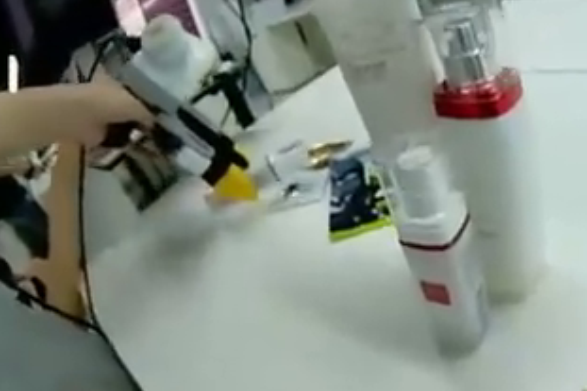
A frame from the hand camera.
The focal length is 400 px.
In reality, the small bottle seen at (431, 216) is 31 millimeters wide.
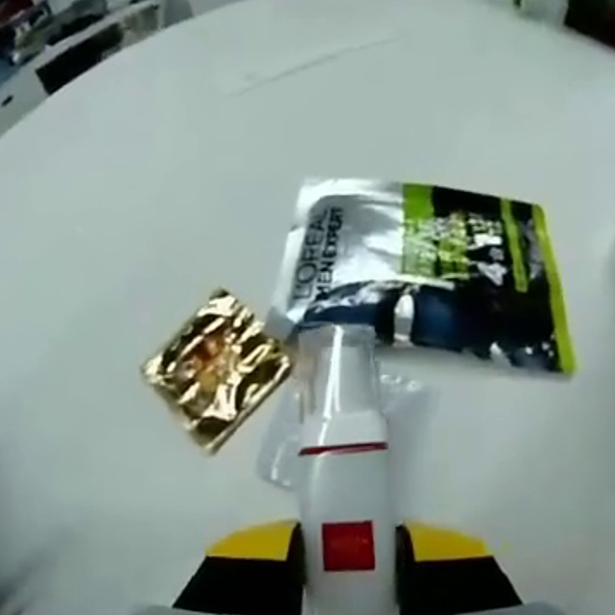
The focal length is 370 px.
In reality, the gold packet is 63 millimeters wide.
